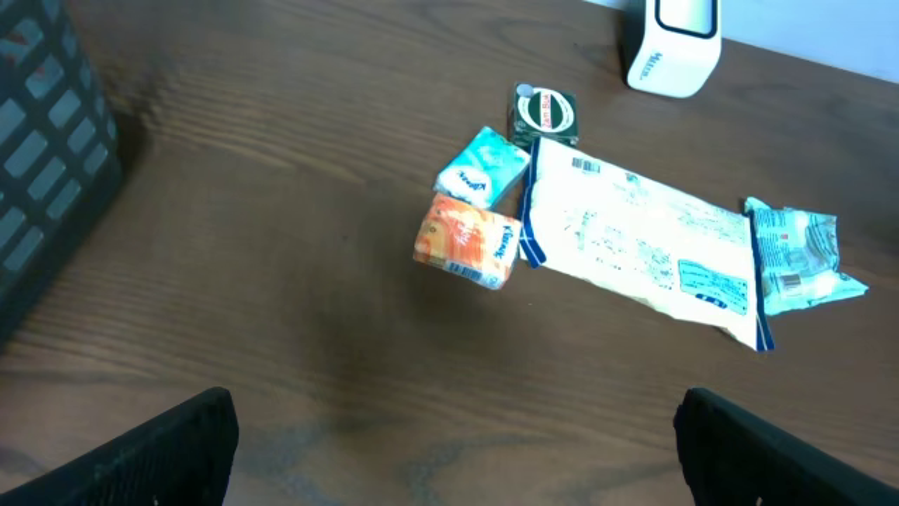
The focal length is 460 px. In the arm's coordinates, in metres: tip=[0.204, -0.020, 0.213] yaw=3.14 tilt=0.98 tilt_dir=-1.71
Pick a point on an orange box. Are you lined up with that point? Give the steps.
Orange box: at (467, 241)
Spot straight below the gripper: (378, 475)
Offset right in the picture ≈ 0.052 m
Offset up in the picture ≈ 0.159 m
Picture right, in the arm's axes = (cos(yaw), sin(yaw)) = (cos(3.14), sin(3.14)) = (-1.000, 0.002)
Picture up, in the arm's axes = (-sin(yaw), cos(yaw)) = (-0.002, -1.000)
Move = offset right × picture right + offset up × picture up = 0.052 × (-1.000, 0.002) + 0.159 × (-0.002, -1.000) = (-0.052, -0.159) m
Goal = tip + move = (0.204, -0.020) + (-0.052, -0.159) = (0.152, -0.179) m
Length of the move = √((-0.052)² + (-0.159)²) = 0.167 m
Lined up (within 0.02 m)? 0.167 ≥ 0.02, so no
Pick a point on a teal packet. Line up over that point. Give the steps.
Teal packet: at (479, 176)
Spot straight below the gripper: (378, 475)
Offset right in the picture ≈ 0.062 m
Offset up in the picture ≈ 0.218 m
Picture right, in the arm's axes = (cos(yaw), sin(yaw)) = (cos(3.14), sin(3.14)) = (-1.000, 0.002)
Picture up, in the arm's axes = (-sin(yaw), cos(yaw)) = (-0.002, -1.000)
Move = offset right × picture right + offset up × picture up = 0.062 × (-1.000, 0.002) + 0.218 × (-0.002, -1.000) = (-0.062, -0.218) m
Goal = tip + move = (0.204, -0.020) + (-0.062, -0.218) = (0.142, -0.238) m
Length of the move = √((-0.062)² + (-0.218)²) = 0.227 m
Lined up before the move (within 0.02 m)? 0.227 ≥ 0.02, so no
